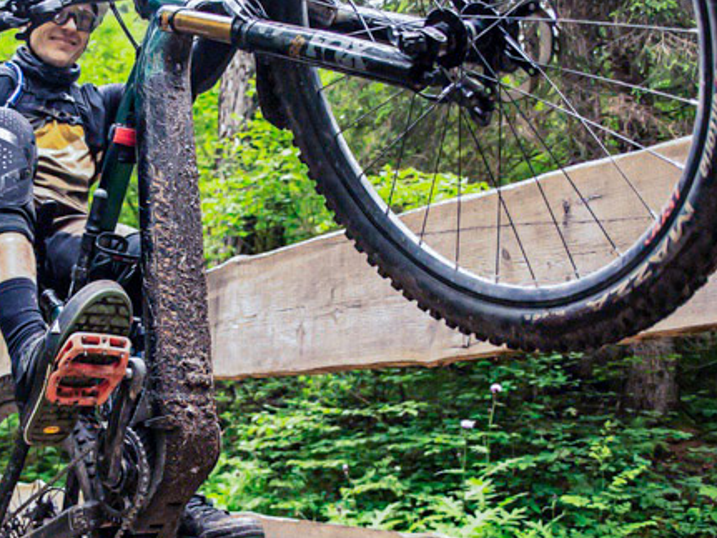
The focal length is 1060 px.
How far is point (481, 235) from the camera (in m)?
1.83
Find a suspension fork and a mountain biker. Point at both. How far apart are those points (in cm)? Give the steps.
Suspension fork: at (316, 42), depth ≈ 140.1 cm
Mountain biker: at (30, 202), depth ≈ 196.0 cm
Difference across the image ≈ 48.7 cm
Depth difference = 196.0 - 140.1 = 55.9 cm
Total distance = √(difference across the image² + depth difference²) = √(48.7² + 55.9²) = 74.1 cm
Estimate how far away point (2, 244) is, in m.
1.91
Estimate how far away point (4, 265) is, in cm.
190.9
